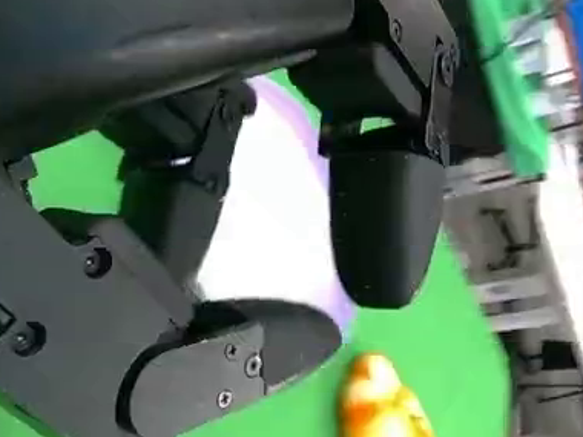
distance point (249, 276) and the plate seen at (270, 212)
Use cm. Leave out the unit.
5.4
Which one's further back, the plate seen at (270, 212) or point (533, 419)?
point (533, 419)
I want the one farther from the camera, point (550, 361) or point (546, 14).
point (550, 361)
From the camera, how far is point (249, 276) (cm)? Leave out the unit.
38.0
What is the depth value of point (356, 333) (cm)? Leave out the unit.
48.9
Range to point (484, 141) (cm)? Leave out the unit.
112.7
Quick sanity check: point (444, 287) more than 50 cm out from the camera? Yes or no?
Yes.
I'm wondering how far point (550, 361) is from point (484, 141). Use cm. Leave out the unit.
208.8
